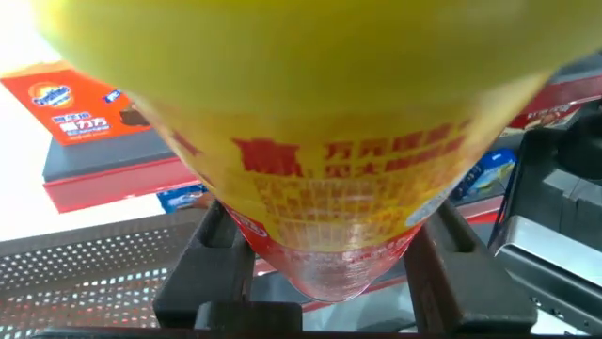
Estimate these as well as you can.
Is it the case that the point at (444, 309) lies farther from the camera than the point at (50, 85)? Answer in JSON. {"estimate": false}
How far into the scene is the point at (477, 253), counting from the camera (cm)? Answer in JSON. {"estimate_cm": 7.5}
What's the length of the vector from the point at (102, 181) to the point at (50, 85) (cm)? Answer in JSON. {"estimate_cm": 11.1}
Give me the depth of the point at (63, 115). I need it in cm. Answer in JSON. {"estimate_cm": 30.7}
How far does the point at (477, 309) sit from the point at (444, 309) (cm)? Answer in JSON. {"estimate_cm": 0.7}
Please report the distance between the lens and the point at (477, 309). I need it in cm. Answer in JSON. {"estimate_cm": 6.4}
